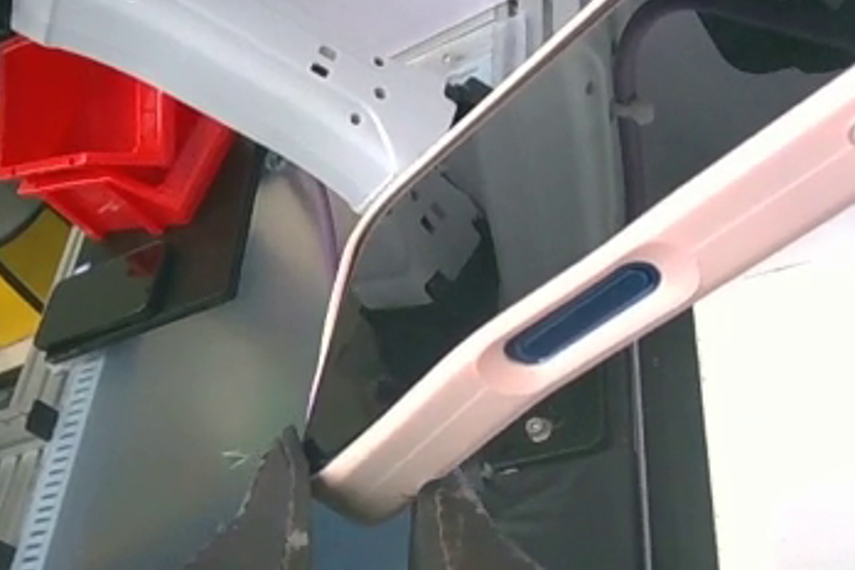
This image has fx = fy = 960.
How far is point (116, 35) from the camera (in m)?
0.401
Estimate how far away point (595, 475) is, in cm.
48.8
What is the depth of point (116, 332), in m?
0.799
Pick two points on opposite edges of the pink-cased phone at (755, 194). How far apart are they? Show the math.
Physical size ≈ 1.0 cm
Edge pixels: (729, 156), (788, 241)
Size in the image = √((788 − 729)² + (241 − 156)²) = 103 px
